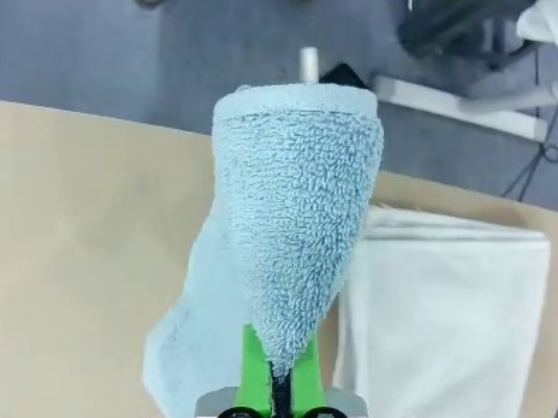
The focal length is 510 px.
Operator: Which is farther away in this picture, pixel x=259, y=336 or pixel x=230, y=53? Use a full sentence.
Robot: Of pixel x=259, y=336 and pixel x=230, y=53, the one with the larger depth is pixel x=230, y=53.
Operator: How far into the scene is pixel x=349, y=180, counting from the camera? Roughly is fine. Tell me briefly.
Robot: The z-distance from the camera to pixel x=349, y=180 is 13 cm.
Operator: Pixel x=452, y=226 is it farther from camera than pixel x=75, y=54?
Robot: No
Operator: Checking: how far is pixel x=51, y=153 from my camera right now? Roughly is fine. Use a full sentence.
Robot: The distance between the camera and pixel x=51, y=153 comes out to 36 cm.
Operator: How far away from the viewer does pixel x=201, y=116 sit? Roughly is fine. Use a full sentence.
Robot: The distance between the camera and pixel x=201, y=116 comes out to 123 cm.
